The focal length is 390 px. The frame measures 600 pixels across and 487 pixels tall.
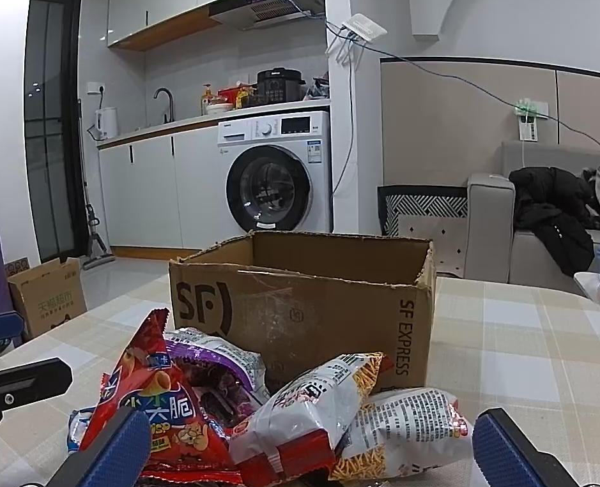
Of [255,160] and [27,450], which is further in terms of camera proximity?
[255,160]

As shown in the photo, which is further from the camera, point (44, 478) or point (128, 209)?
point (128, 209)

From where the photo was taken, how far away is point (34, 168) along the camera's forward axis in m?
2.51

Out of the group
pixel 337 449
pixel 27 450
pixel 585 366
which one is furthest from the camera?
pixel 585 366

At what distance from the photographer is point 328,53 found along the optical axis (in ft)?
6.89

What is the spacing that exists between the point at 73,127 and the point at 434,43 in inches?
109.92

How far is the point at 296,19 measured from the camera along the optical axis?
2.53 m

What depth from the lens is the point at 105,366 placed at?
395mm

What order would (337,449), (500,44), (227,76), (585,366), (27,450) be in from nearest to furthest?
(337,449)
(27,450)
(585,366)
(500,44)
(227,76)

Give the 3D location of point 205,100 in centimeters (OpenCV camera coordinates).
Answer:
(-69.9, -108.5, 273.2)

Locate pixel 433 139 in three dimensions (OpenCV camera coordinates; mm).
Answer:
(861, -704, 2404)

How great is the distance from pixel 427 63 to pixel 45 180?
292.6cm

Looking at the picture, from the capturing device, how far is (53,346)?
440 mm

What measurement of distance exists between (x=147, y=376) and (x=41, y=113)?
10.710 feet

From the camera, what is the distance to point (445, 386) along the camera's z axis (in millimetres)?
332

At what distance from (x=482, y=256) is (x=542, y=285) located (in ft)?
1.05

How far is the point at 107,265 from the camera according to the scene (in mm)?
3014

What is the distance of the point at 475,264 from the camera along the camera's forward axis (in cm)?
170.4

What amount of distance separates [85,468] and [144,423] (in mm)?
30

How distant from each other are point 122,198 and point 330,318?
10.185 feet

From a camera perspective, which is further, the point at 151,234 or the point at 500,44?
the point at 151,234

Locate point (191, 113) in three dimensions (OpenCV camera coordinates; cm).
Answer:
(-89.1, -109.5, 303.9)

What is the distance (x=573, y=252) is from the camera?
4.650 feet
